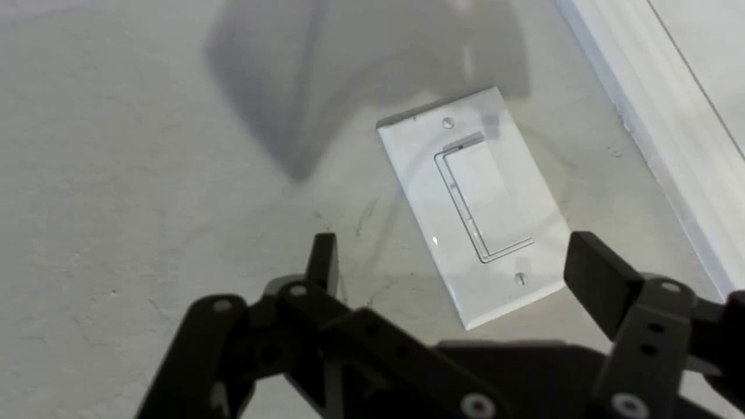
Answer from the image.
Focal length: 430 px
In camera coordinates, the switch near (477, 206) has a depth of 9 inches.
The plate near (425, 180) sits 9 inches from the camera.
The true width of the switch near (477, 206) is 3 inches.
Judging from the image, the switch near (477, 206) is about 5 inches long.
